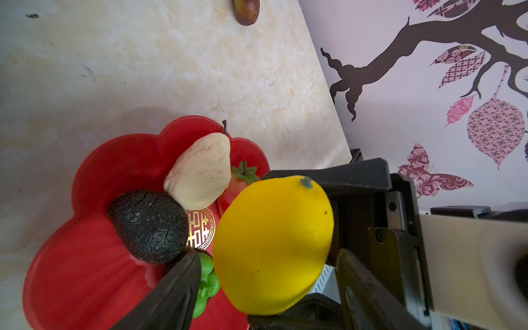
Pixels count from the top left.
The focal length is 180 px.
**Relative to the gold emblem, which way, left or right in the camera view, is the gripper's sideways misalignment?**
right

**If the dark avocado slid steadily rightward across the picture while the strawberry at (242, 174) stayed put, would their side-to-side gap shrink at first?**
yes

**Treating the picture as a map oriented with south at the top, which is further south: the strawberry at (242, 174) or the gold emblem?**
the strawberry

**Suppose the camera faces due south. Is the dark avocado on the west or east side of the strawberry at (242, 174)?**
east

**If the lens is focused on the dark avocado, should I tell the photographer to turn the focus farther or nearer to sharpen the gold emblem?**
farther

